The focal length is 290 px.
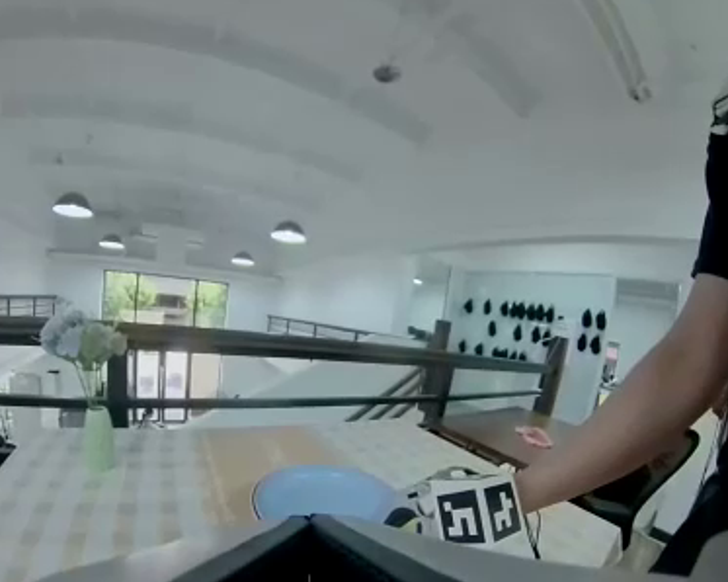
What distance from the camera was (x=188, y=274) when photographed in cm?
535.1

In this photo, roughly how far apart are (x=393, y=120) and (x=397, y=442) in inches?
146.94

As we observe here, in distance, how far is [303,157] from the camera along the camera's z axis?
163.32 inches

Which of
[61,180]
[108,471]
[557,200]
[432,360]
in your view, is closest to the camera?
[108,471]

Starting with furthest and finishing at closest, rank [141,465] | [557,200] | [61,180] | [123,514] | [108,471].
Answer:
1. [61,180]
2. [557,200]
3. [141,465]
4. [108,471]
5. [123,514]

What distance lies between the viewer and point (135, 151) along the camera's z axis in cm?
341.4

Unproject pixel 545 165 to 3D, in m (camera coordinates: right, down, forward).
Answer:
(1.836, -1.330, 2.879)

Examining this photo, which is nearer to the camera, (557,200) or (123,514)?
(123,514)

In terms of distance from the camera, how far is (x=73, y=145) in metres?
2.857

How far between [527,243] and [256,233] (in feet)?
15.349

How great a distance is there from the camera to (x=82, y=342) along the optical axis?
36.3 centimetres

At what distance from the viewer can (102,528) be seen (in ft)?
0.749

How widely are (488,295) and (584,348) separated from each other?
1607 mm

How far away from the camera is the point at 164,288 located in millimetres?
5194

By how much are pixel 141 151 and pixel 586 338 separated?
21.240ft

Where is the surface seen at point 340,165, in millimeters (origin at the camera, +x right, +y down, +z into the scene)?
(-302, -1855, 4363)

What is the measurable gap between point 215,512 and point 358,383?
2.426 meters

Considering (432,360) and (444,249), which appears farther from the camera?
(444,249)

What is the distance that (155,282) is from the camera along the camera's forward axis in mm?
5166

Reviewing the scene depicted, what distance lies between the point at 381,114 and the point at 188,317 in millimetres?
4856

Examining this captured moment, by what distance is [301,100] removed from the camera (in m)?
3.213

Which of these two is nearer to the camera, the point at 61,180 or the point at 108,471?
the point at 108,471

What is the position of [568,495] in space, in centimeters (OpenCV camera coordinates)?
(25.2, 21.7, 26.4)
